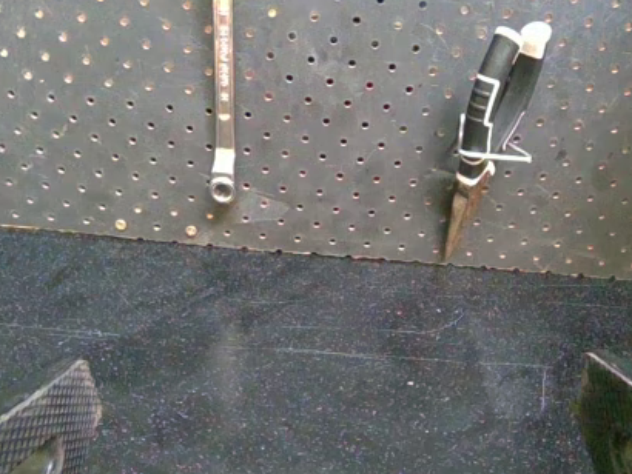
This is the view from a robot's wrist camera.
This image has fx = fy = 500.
TCP line-up move for the wrench at 221,71 (inches): left: 2.9, then up: 0.4
the wrench at 221,71 forward distance from tips along the tool axis (inches): 9.7
